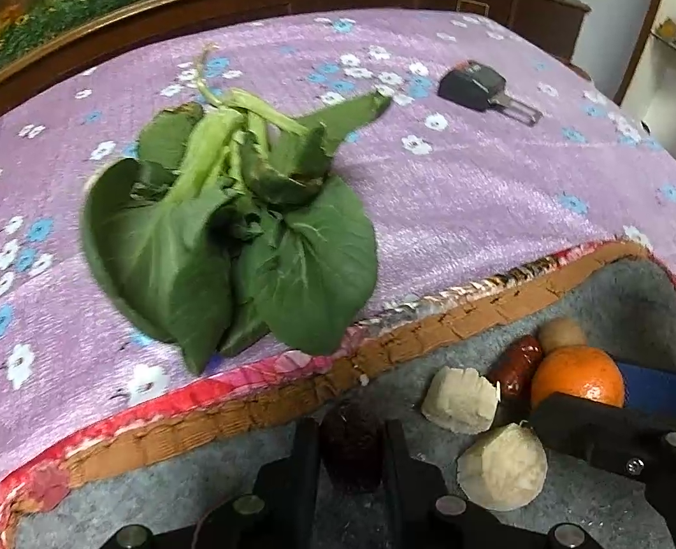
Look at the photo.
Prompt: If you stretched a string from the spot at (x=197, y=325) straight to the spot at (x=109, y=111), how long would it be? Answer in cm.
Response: 31.3

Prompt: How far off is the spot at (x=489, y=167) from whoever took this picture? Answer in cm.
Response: 23.8

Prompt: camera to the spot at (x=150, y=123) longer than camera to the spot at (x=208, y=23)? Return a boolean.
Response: False

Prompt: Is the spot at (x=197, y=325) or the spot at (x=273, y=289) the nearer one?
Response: spot at (x=197, y=325)

